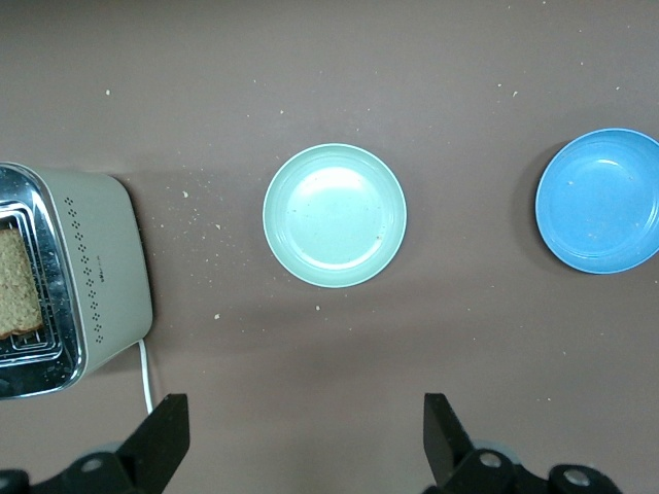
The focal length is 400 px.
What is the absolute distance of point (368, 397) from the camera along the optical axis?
23.87 inches

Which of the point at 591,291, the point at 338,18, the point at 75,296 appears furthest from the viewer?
the point at 591,291

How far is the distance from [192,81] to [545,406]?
70.3 cm

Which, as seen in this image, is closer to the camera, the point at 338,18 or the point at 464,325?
the point at 338,18

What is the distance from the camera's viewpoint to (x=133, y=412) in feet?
2.021

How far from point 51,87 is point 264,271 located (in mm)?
393

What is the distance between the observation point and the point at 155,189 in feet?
1.877

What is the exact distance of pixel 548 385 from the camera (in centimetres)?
59.8

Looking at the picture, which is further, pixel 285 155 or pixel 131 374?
pixel 131 374

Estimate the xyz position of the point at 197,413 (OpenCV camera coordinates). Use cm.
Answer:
(-21.0, 25.1, 61.6)

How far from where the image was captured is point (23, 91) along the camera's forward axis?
55.8 centimetres

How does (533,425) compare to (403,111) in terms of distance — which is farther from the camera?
(533,425)

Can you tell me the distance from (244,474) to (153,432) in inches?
23.38

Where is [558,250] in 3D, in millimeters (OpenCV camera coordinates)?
(318, -1, 558)

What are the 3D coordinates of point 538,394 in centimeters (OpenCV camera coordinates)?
(31.1, 21.7, 60.0)

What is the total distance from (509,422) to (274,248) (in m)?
0.444

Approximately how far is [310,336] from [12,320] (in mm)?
355

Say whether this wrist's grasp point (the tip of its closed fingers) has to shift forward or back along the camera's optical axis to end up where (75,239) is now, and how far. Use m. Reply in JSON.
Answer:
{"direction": "forward", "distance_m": 0.265}

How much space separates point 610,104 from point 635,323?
31.8 centimetres

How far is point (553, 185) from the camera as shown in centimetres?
55.4

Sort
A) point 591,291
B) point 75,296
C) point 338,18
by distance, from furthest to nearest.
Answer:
point 591,291, point 338,18, point 75,296

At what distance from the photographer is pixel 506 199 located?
563mm

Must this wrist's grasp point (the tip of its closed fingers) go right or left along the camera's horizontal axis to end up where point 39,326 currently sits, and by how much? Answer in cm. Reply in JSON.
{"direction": "left", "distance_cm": 29.9}

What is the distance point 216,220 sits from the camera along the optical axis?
0.576 metres

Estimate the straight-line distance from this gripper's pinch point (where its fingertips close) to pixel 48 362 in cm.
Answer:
39.2

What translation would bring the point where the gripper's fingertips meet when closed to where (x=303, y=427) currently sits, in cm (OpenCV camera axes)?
(-3.5, 21.0, 45.1)

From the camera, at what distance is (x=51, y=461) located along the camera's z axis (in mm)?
630
